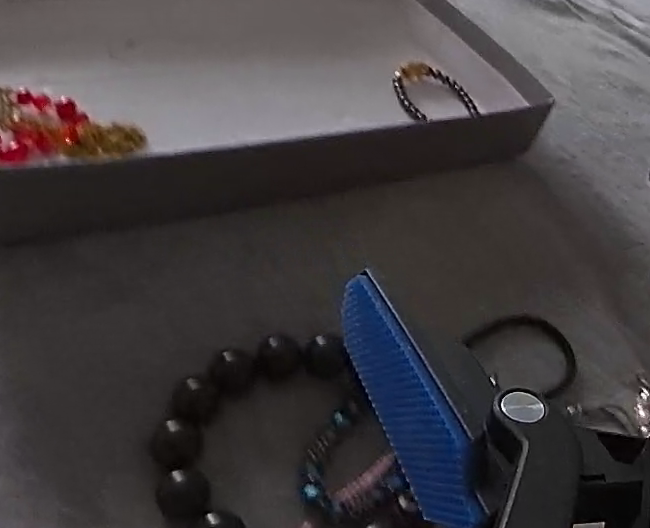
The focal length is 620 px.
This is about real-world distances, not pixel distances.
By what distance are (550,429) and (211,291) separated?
145 millimetres

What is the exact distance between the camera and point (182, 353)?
188 mm

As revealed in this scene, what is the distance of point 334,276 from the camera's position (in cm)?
23.1

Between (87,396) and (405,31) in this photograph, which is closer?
(87,396)

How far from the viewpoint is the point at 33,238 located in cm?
19.3

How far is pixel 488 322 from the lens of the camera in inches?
9.36

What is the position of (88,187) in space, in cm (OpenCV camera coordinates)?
(-7.5, -2.4, 18.6)

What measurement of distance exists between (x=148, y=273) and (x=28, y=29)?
172 mm

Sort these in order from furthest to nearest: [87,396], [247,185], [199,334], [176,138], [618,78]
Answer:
[618,78] → [176,138] → [247,185] → [199,334] → [87,396]

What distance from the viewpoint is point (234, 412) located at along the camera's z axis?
0.590 ft

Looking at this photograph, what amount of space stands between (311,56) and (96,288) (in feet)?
0.66

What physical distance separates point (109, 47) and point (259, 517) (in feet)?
0.79

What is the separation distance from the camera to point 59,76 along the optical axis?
0.26m

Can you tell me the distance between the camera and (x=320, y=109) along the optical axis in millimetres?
303

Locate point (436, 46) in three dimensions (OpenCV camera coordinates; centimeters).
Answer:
(7.6, -13.2, 37.3)

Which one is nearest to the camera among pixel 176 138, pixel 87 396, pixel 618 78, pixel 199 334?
pixel 87 396

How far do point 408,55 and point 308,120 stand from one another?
4.52 inches

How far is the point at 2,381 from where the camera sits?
159mm

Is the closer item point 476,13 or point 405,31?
point 405,31

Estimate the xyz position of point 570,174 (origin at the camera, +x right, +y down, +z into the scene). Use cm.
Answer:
(14.1, -4.2, 32.9)

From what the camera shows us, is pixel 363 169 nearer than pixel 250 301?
No

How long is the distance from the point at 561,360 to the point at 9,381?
0.20 meters

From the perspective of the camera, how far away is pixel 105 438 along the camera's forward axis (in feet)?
0.53
